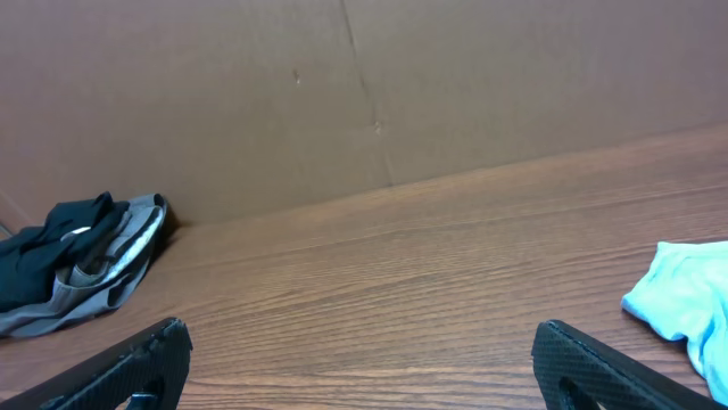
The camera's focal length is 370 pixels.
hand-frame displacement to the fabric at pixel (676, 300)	23.2 centimetres to the right, 10.6 centimetres down and 14.6 centimetres forward.
